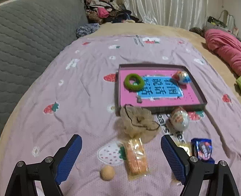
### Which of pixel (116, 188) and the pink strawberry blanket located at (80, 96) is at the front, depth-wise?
Pixel (116, 188).

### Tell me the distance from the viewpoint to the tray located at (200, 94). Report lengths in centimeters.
34.5 centimeters.

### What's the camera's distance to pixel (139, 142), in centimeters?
23.4 centimeters.

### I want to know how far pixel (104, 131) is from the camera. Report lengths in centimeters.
28.7 centimeters.

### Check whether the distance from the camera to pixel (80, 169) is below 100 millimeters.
No.

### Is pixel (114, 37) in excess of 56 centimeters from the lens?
Yes.

